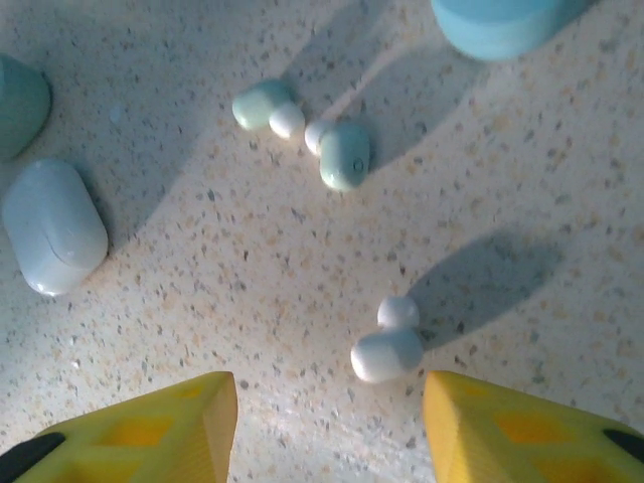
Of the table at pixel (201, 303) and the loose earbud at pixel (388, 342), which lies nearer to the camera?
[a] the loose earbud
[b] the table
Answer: a
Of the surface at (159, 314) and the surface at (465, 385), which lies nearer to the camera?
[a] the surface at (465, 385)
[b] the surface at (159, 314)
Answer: a
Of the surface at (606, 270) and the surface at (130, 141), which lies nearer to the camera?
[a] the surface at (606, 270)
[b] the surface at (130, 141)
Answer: a
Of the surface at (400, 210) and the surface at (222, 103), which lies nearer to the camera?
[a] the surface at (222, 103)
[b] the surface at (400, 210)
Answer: b
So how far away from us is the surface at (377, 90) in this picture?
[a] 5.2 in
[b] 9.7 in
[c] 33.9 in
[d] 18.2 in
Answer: a
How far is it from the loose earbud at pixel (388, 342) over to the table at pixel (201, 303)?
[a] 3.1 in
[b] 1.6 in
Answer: a
